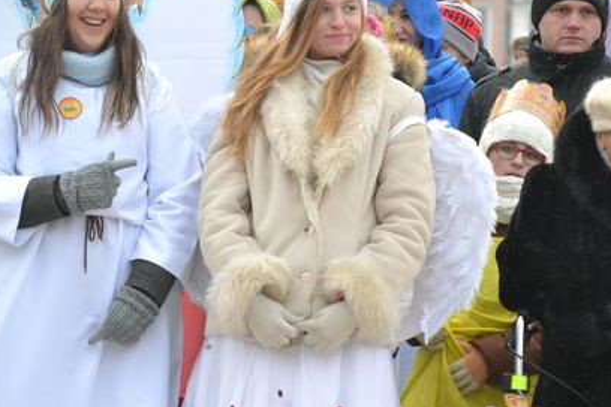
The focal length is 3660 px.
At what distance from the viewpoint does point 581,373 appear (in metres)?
11.2

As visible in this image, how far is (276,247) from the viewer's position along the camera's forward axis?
433 inches

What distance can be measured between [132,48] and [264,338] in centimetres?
171

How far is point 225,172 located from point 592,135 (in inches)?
45.2

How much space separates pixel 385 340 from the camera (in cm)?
1095

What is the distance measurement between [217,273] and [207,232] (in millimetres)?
250

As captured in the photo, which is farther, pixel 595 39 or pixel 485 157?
pixel 595 39

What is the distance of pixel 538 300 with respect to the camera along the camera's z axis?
11.2 m

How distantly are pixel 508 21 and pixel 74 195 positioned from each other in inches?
813

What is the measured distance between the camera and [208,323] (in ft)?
36.9

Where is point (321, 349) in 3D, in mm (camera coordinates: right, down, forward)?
(47, 432, 10829)

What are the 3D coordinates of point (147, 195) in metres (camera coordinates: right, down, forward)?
(-0.52, -0.03, 12.08)

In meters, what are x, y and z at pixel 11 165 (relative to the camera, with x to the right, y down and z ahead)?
(-0.96, -0.13, 11.98)

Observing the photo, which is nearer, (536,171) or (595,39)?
(536,171)

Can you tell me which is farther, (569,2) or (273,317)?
(569,2)

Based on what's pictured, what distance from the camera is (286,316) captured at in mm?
10790

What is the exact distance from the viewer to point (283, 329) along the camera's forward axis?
10712 mm

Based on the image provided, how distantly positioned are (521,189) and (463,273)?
0.32m

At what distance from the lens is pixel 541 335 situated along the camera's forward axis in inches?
463

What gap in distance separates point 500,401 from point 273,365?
6.54 feet

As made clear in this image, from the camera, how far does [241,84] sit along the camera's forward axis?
11.6m
